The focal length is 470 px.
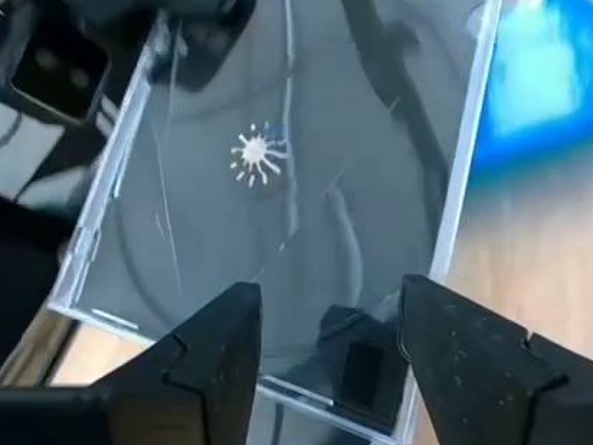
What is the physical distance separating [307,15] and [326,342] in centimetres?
10.8

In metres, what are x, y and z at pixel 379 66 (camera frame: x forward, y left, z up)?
(0.147, -0.026, 0.049)

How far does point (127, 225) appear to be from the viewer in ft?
0.535

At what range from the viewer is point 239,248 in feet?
0.486

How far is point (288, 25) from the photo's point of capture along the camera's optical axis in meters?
0.159

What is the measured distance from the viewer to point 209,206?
0.509 ft

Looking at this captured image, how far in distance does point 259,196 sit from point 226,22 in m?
0.064

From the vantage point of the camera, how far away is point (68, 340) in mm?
324

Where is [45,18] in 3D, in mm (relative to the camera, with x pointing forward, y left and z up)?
(192, 106, 86)

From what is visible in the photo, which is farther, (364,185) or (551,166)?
(551,166)

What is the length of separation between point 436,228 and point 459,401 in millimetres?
59

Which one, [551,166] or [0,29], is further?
[551,166]

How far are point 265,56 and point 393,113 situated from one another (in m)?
0.050

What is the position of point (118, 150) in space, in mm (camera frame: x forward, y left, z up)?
(169, 65, 26)

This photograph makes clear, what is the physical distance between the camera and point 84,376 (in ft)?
0.965

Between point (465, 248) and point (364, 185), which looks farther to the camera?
point (465, 248)

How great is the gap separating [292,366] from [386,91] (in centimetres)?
8.8

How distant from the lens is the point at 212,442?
0.207 feet

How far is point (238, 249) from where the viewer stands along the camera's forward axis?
148 millimetres

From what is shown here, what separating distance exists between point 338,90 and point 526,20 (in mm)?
195

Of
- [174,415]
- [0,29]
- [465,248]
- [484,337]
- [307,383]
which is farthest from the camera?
[465,248]

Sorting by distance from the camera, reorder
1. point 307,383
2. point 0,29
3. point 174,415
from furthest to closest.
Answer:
point 0,29 > point 307,383 > point 174,415

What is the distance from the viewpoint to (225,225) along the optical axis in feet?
0.498
